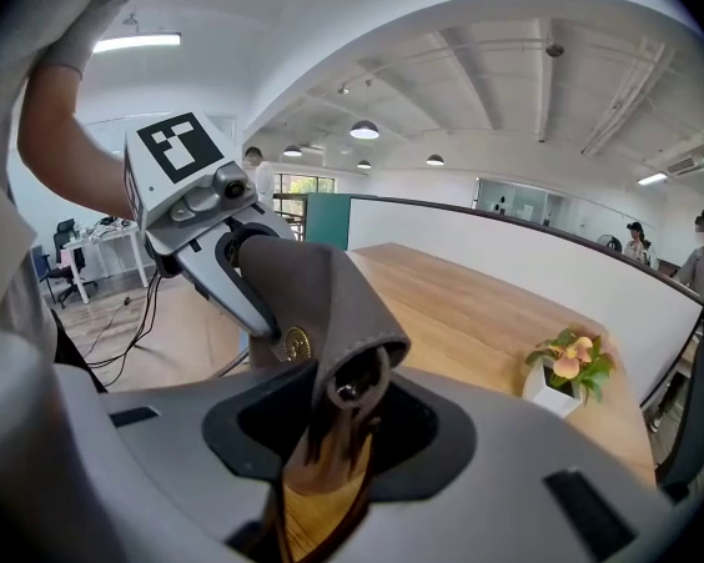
<question>Seen from the camera, which is farther off, the point at 254,112 or the point at 186,283? Answer in a sentence.</question>
<answer>The point at 254,112 is more distant.</answer>
<question>Seen from the camera, which is farther off, the point at 412,244 or the point at 456,251? Answer in a sentence.</question>
<answer>The point at 412,244 is more distant.</answer>
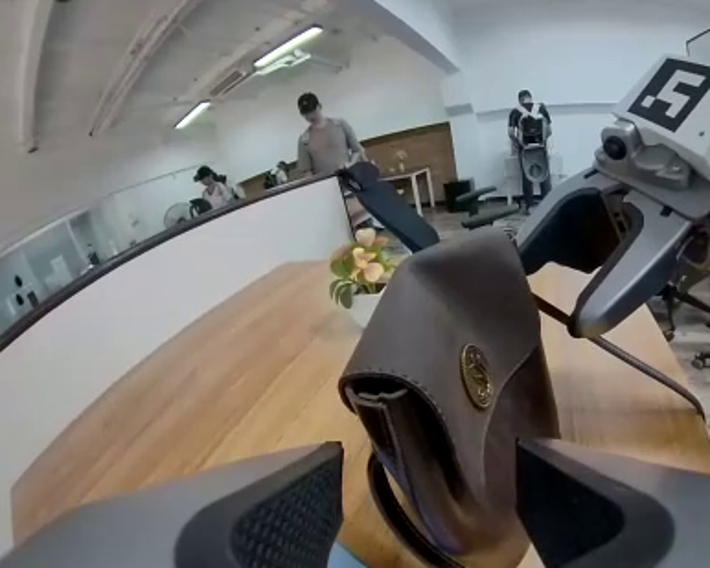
<question>Seen from the camera, which is farther off, the point at 267,353 or the point at 457,179? Answer in a sentence.</question>
<answer>The point at 457,179 is more distant.</answer>
<question>Seen from the camera, which is farther off, the point at 547,83 or the point at 188,370? Answer in a sentence.</question>
<answer>The point at 547,83 is more distant.</answer>
